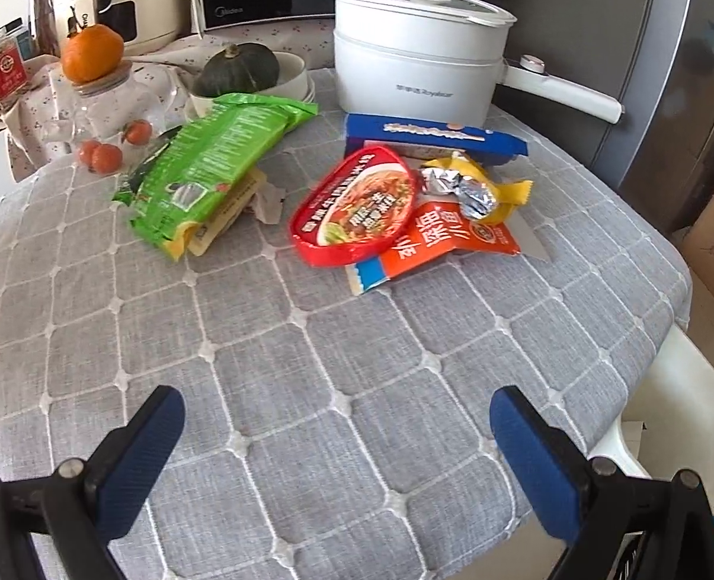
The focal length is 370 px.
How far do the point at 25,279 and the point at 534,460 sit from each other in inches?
15.14

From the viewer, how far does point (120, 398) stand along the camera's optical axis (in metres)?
0.19

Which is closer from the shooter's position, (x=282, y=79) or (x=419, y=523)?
(x=419, y=523)

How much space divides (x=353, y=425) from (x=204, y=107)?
344 millimetres

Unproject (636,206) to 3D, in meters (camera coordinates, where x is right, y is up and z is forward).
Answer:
(0.572, 0.167, 0.567)

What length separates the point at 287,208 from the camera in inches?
12.32

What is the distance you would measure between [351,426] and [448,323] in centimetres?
10.0

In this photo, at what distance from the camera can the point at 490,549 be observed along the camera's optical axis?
0.18 metres

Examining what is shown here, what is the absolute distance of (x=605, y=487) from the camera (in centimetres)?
5.9

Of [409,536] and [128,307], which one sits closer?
[409,536]

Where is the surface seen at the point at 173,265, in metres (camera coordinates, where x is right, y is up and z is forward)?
(-0.145, 0.020, 0.263)

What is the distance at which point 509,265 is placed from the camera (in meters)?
0.29

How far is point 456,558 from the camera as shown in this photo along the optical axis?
0.560 ft

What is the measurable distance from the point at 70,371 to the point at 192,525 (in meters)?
0.14

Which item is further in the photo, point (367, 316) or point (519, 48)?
point (519, 48)

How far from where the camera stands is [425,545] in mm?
164

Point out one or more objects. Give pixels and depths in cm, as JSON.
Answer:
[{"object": "white pot", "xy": [416, 56], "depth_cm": 30.4}, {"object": "red tray", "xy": [354, 204], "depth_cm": 25.7}, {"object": "table", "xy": [293, 388], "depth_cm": 21.2}, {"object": "green bag", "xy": [208, 163], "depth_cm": 25.5}]

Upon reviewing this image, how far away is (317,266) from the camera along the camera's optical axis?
0.873ft
